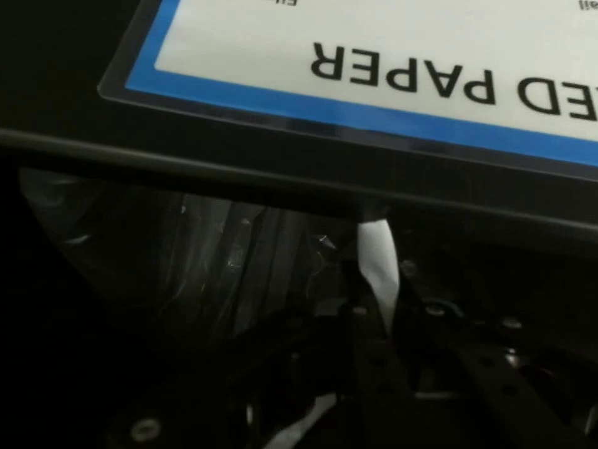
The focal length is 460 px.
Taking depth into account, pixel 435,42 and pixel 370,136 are 5.6cm apart.
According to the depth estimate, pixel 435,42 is 17.8cm from the camera.
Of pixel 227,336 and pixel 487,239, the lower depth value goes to pixel 487,239.
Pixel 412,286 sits 14.7cm from the camera.
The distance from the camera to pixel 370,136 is 15.2cm.
